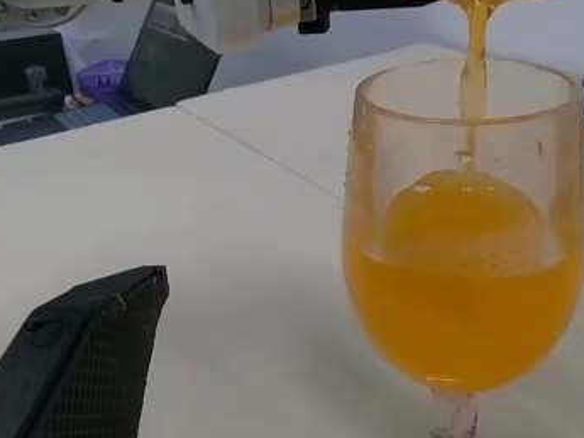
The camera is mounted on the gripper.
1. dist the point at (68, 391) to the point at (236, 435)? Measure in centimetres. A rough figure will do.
~23 cm
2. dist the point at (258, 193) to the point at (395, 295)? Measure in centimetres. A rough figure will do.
~34 cm
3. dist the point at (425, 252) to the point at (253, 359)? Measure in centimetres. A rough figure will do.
~18 cm
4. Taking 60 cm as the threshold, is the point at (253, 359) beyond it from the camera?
Nope
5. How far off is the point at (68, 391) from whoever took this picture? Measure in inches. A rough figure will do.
~3 in
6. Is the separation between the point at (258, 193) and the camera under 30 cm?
Nope
